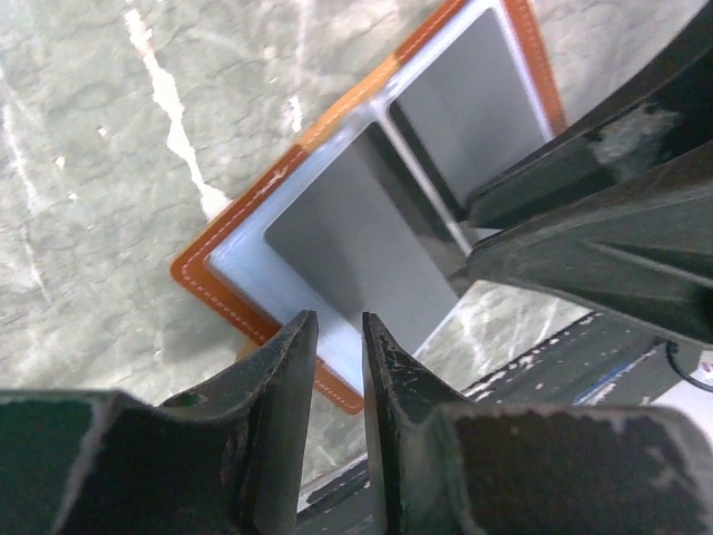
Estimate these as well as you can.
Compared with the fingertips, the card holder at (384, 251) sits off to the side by 0.9 centimetres right.
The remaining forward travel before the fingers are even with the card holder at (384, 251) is 2.8 centimetres.
